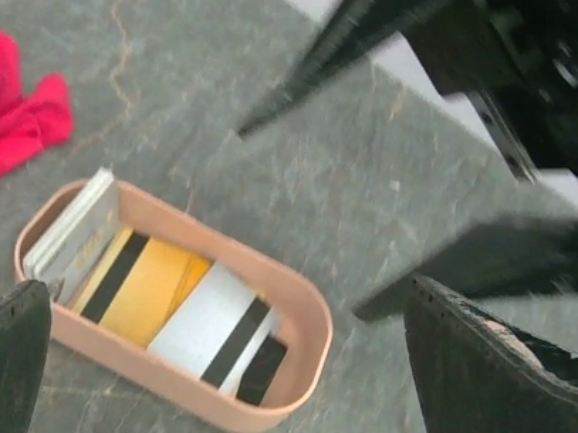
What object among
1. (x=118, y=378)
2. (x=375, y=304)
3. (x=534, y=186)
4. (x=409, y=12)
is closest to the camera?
(x=409, y=12)

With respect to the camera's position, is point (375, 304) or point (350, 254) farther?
point (350, 254)

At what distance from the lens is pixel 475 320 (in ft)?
0.373

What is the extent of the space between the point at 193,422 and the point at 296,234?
0.565ft

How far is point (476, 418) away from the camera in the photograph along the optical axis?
107mm

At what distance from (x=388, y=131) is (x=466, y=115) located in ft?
0.382

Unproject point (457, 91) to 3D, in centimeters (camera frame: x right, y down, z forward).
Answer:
(6.3, -4.7, 23.8)

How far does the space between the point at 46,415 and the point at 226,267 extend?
143mm

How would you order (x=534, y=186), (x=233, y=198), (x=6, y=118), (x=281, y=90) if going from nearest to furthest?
(x=281, y=90), (x=6, y=118), (x=233, y=198), (x=534, y=186)

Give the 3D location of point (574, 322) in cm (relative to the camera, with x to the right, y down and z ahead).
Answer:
(23.4, 8.8, 53.0)

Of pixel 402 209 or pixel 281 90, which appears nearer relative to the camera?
pixel 281 90

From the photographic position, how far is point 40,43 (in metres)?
0.504

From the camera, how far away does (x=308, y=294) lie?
1.286 ft

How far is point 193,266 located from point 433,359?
285 mm

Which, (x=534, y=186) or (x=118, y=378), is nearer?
(x=118, y=378)

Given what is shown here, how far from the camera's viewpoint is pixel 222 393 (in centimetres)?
32.4

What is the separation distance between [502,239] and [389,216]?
0.293 m

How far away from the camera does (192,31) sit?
0.592 meters

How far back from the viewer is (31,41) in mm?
502

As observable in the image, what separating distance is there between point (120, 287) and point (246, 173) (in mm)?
164

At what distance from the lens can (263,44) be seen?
2.045 feet

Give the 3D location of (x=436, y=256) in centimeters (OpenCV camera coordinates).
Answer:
(5.8, 1.6, 25.2)

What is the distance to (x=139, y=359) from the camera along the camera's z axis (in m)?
0.327
